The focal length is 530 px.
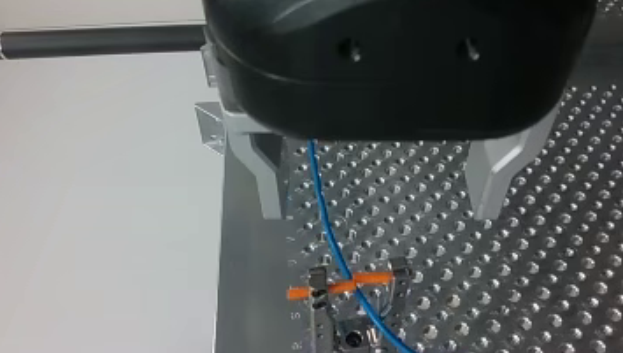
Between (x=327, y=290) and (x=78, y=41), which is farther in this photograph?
(x=78, y=41)

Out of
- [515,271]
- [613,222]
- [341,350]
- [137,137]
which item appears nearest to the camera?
[341,350]

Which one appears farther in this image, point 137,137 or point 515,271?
point 137,137

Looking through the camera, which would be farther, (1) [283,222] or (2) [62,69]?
(2) [62,69]

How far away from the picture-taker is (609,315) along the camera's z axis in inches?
13.27

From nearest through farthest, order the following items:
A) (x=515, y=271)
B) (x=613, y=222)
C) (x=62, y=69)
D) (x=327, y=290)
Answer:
(x=327, y=290), (x=515, y=271), (x=613, y=222), (x=62, y=69)

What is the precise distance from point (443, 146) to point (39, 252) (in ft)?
1.075

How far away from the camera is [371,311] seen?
0.604ft

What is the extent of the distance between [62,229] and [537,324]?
35.9 cm

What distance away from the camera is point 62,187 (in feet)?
1.530

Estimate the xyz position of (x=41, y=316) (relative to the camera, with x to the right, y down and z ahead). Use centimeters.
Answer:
(-18.6, 9.7, 37.9)

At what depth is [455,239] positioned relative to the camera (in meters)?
0.374

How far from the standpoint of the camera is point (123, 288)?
394 mm

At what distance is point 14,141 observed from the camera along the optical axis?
51.0 cm

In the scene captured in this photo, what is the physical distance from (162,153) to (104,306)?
0.512ft

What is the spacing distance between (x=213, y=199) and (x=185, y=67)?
208 mm

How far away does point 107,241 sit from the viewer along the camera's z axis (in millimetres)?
425

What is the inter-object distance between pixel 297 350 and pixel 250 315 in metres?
0.039

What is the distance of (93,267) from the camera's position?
0.408m

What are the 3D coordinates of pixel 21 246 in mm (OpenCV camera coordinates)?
(-222, 54, 423)

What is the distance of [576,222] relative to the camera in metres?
0.383

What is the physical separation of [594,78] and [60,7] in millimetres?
566

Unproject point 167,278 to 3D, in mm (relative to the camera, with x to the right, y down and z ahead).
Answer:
(-105, 75, 398)
